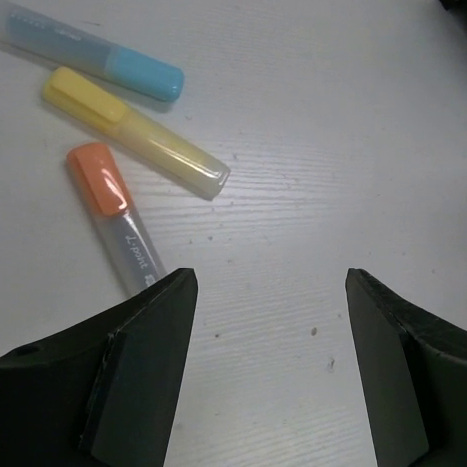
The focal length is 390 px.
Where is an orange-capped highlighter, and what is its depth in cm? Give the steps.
Position in the image: (121, 230)
Edges: (96, 225), (134, 208)
Span in the image = √((134 - 96)² + (225 - 208)²) = 42 px
True span ≈ 2.3 cm
Distance = focal length · true span / span in the image = 390 · 2.3 / 42 = 21.4 cm
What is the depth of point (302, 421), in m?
0.261
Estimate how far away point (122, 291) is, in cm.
22.9
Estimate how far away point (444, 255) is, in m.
0.347
